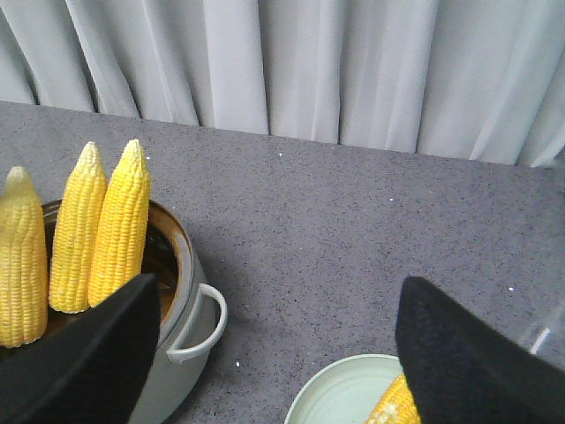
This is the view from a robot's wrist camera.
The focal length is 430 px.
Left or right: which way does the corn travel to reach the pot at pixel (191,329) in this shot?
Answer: right
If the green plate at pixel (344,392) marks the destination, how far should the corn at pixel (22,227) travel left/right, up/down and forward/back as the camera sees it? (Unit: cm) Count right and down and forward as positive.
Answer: 28.0, 17.2, 7.6
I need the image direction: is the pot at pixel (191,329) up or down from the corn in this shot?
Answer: down
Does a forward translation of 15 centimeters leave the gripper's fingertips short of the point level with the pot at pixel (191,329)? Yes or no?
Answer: yes
